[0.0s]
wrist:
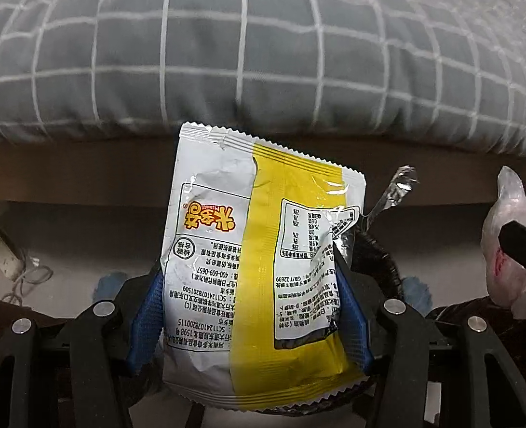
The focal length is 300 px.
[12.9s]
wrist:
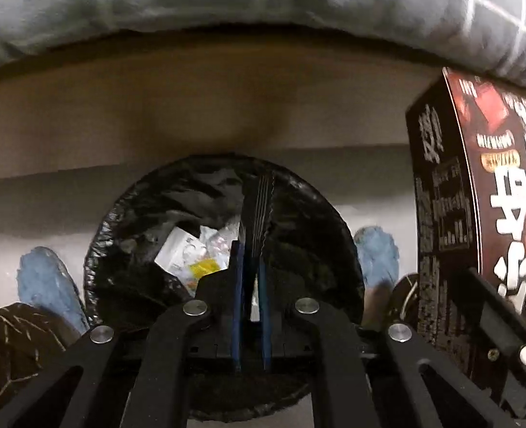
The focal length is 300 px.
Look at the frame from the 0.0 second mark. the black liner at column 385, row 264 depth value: 38.7 centimetres
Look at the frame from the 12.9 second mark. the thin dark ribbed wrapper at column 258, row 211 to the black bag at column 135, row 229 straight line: 22.4 centimetres
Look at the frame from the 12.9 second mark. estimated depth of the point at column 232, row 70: 14.4 centimetres
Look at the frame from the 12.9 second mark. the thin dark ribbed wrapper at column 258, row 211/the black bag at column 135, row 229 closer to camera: The thin dark ribbed wrapper
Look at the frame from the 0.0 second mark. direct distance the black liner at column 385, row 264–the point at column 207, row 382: 35.8 centimetres
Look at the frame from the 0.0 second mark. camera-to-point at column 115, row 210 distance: 62.2 centimetres
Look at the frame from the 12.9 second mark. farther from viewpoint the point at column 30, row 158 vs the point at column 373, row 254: The point at column 373, row 254
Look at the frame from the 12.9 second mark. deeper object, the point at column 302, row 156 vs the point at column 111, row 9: The point at column 302, row 156
